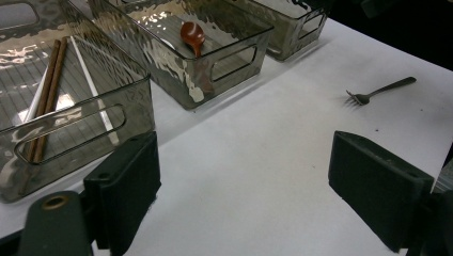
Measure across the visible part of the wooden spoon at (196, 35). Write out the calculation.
Real span ≈ 3.2 cm
Edge pixels: (187, 43), (202, 31)
Span in pixels = sqrt((202 - 187)^2 + (43 - 31)^2) = 19 px
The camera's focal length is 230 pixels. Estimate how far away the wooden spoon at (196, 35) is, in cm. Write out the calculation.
Distance from the camera = focal length * real span / span in pixels = 230 * 3.2 / 19 = 38.7 cm
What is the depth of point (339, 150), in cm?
9.1
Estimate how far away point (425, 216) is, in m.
0.062
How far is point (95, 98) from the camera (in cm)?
19.0
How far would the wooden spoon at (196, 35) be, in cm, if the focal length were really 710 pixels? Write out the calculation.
Distance from the camera = focal length * real span / span in pixels = 710 * 3.2 / 19 = 119.6 cm
